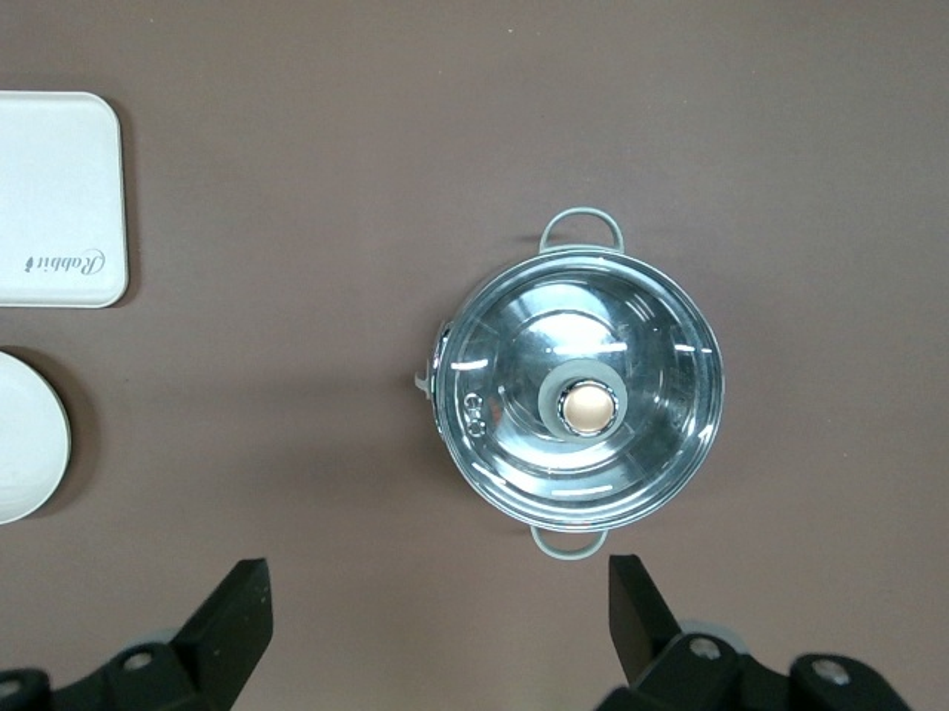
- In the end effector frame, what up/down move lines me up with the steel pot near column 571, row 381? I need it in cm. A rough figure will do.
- Roughly 1 cm up.
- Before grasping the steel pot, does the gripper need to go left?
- Nope.
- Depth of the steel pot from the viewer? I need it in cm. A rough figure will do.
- Around 43 cm.
